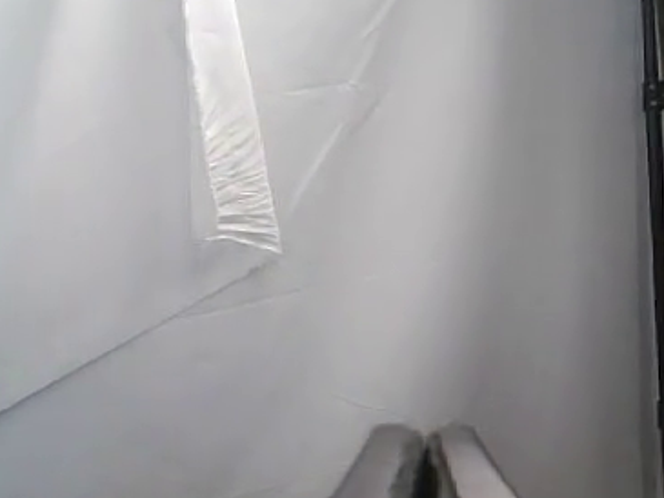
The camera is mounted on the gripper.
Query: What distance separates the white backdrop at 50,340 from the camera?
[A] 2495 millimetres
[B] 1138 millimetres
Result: B
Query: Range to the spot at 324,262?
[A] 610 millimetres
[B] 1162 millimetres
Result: B
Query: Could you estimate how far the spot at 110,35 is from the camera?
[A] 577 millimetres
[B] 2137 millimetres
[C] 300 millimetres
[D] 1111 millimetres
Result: D
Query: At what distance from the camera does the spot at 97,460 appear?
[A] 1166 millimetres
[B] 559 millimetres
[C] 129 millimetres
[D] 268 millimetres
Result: A
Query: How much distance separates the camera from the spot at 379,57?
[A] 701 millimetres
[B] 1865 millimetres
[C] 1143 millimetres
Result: C
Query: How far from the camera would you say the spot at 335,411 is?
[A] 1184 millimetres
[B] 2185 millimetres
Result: A
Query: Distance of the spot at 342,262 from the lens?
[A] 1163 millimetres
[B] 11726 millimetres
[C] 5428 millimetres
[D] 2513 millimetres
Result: A
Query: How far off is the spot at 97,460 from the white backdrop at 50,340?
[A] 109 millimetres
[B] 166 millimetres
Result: B
